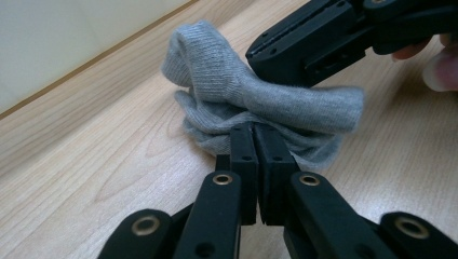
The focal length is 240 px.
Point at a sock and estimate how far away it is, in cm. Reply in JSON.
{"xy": [216, 69], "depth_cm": 8.7}
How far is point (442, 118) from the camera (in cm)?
13.5
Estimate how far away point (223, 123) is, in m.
0.097
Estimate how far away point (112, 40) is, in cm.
16.2
